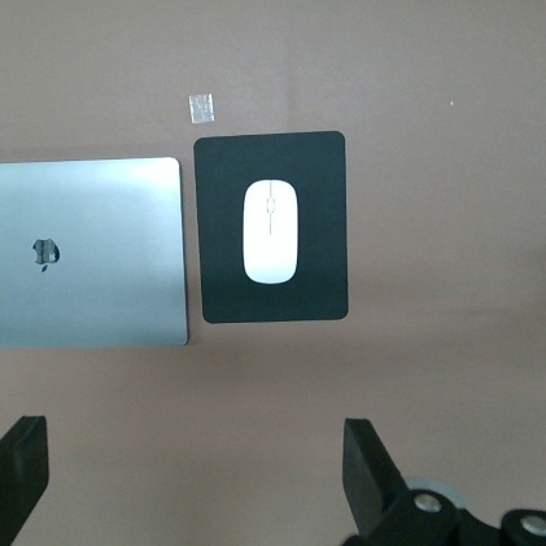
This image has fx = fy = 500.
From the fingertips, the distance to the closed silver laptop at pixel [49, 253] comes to 0.443 m.
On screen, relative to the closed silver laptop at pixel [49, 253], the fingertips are lower.
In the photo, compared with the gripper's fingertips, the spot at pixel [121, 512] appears lower.
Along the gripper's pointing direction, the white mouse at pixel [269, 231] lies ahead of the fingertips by 0.395 m.
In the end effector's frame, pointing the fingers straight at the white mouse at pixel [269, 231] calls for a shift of 0.054 m right and 0.038 m up.
